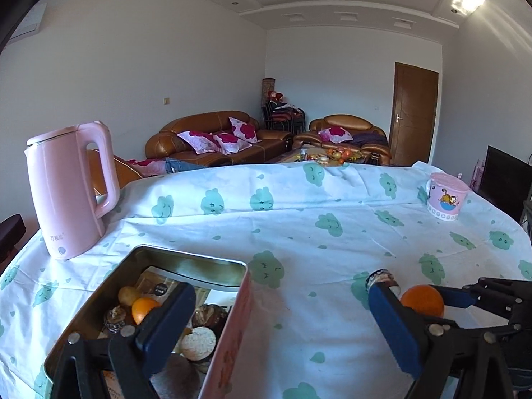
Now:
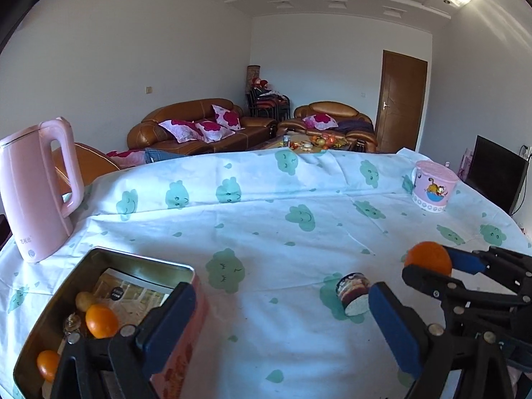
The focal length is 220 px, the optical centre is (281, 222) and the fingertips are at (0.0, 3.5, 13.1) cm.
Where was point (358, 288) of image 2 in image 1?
[385, 281]
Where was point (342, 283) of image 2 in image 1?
[371, 278]
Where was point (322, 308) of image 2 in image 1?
[354, 300]
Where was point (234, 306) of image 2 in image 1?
[277, 299]
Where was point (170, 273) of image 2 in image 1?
[218, 269]
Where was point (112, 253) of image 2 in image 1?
[159, 251]
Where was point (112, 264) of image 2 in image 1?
[156, 262]
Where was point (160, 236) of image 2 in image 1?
[199, 238]
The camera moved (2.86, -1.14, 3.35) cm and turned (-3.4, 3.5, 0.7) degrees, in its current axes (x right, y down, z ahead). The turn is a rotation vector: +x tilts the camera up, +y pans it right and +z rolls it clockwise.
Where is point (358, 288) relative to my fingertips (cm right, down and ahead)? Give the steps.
In image 1: (385, 281)
Lens distortion: too large to triangulate
Estimated depth: about 18.9 cm
Right of the camera: about 7.1 cm
Down from the camera: about 6.1 cm
From the fingertips = (right, down, depth) - fingertips = (7.1, 6.1, 18.9) - (0.0, 3.5, 13.1) = (7.1, 2.6, 5.8) cm
Between the fingers? no
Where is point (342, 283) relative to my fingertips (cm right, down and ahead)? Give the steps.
In image 1: (371, 278)
Lens distortion: too large to triangulate
Estimated depth: about 20.2 cm
Right of the camera: about 6.0 cm
Down from the camera: about 5.9 cm
From the fingertips = (right, down, depth) - fingertips = (6.0, 5.9, 20.2) - (0.0, 3.5, 13.1) = (6.0, 2.4, 7.1) cm
Between the fingers? no
